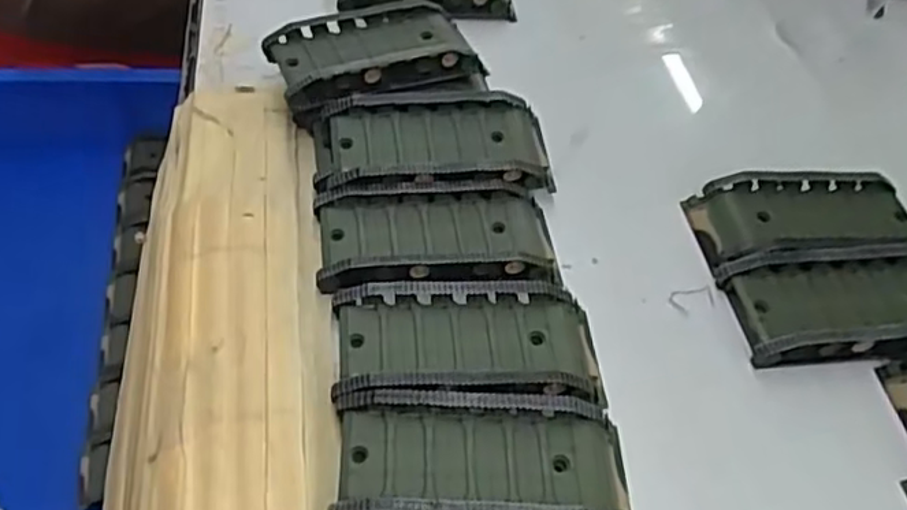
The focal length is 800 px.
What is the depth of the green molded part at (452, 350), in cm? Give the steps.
Edges: (337, 331), (592, 344)
Real size: about 9.3 cm
Size in the image = sqrt((592 - 337)^2 + (344 - 331)^2) = 255 px
Distance from the camera = focal length * real size / size in the image = 800 * 9.3 / 255 = 29.2 cm
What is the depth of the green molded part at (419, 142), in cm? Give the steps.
Edges: (314, 140), (544, 142)
Real size: about 10.1 cm
Size in the image = sqrt((544 - 314)^2 + (142 - 140)^2) = 230 px
Distance from the camera = focal length * real size / size in the image = 800 * 10.1 / 230 = 35.1 cm
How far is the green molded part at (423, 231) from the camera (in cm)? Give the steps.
Edges: (320, 244), (548, 230)
Real size: about 9.3 cm
Size in the image = sqrt((548 - 320)^2 + (244 - 230)^2) = 228 px
Distance from the camera = focal length * real size / size in the image = 800 * 9.3 / 228 = 32.6 cm
